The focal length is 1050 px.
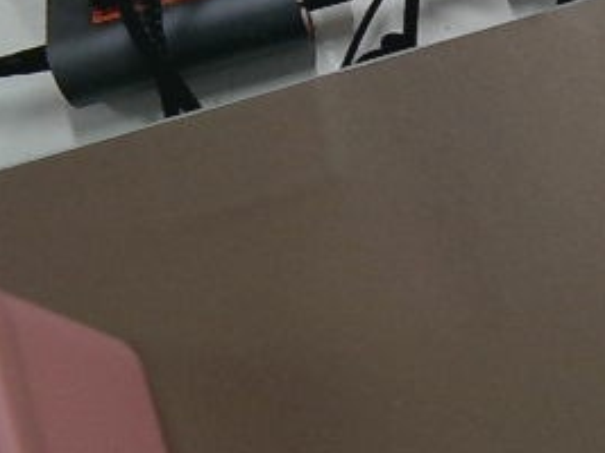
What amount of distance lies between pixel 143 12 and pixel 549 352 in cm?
16.3

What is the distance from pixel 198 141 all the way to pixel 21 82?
160 millimetres

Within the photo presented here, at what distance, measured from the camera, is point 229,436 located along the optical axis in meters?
0.286

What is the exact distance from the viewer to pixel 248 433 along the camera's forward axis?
0.285 meters

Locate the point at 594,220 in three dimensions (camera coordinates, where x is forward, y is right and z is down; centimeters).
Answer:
(27.5, 7.9, -0.1)

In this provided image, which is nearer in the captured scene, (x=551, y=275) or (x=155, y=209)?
(x=551, y=275)

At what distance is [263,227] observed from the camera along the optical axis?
294 mm

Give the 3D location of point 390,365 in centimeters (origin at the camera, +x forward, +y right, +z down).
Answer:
(28.1, 2.4, 3.7)

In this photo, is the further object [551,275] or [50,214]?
[50,214]

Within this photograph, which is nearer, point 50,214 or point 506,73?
point 506,73

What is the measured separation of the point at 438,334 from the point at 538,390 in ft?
0.100

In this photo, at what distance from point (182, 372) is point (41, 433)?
92 millimetres

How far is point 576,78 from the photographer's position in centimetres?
28.3

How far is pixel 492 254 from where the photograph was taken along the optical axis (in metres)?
0.280

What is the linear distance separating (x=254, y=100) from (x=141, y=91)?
0.406ft

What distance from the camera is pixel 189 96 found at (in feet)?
1.115

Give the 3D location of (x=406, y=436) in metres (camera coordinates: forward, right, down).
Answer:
(0.277, 0.028, 0.055)

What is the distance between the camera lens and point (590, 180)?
27.7 centimetres

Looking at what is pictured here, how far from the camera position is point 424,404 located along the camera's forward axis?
0.909ft

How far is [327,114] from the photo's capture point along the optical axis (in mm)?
295

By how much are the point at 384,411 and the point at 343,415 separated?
11 mm
